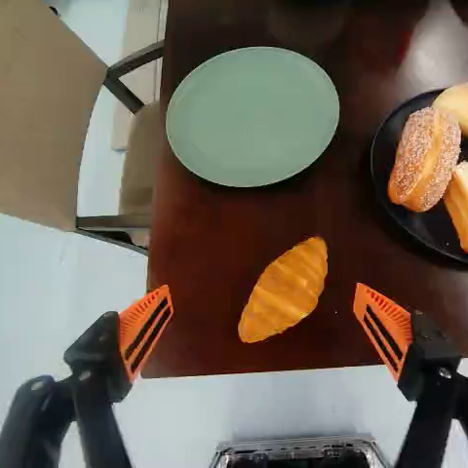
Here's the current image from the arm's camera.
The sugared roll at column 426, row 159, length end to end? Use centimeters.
Maybe 13 centimeters.
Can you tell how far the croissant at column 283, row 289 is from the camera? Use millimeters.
That's 243 millimeters.
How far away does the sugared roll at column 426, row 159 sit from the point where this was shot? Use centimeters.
About 25 centimeters.
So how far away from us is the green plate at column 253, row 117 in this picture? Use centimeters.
Around 35 centimeters.
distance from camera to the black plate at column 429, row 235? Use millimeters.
Estimated at 286 millimeters.
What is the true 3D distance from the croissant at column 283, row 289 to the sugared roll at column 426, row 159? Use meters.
Best guess: 0.21 meters.
